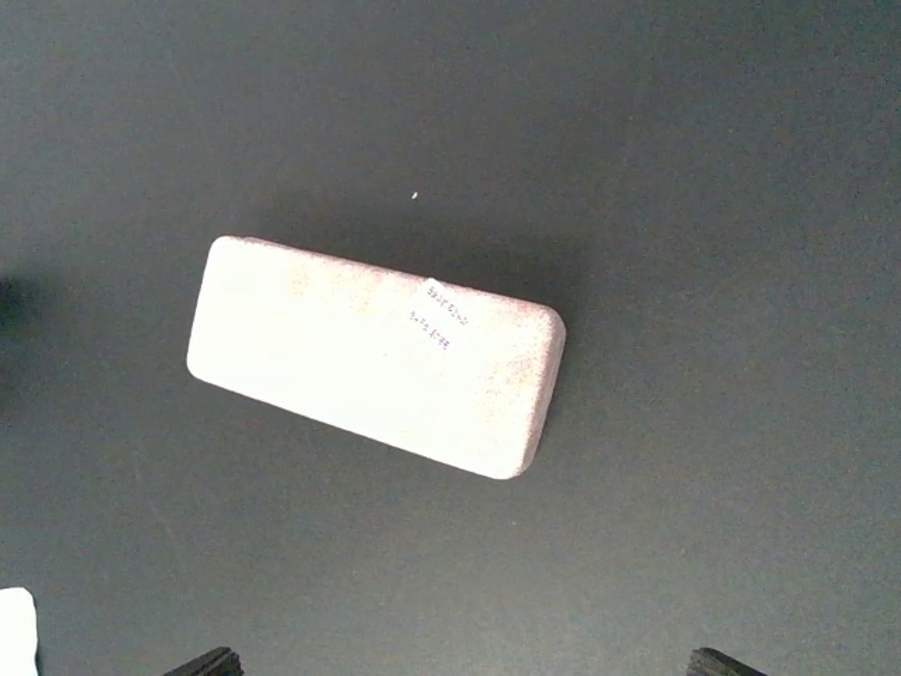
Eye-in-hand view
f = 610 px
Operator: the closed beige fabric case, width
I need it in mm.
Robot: 66
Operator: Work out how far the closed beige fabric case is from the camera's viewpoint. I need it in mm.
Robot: 239
